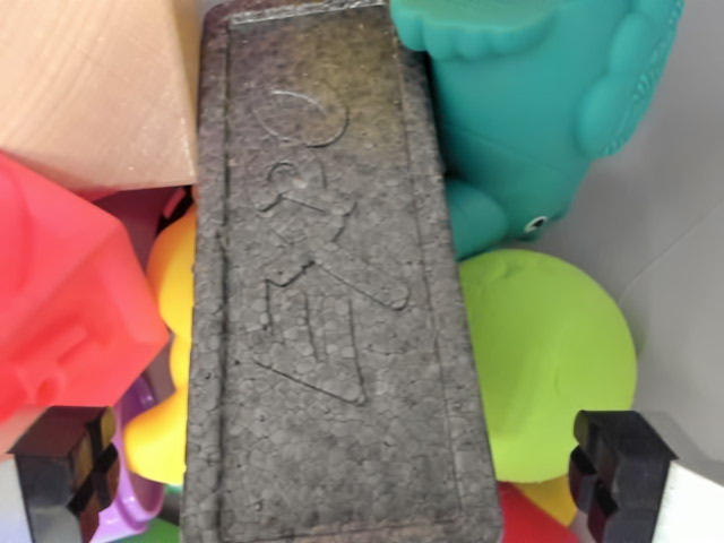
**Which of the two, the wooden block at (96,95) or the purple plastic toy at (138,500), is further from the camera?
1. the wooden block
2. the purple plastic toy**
2

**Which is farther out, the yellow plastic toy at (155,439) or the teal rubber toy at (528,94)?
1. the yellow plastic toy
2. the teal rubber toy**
1

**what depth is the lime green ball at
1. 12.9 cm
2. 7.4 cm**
1

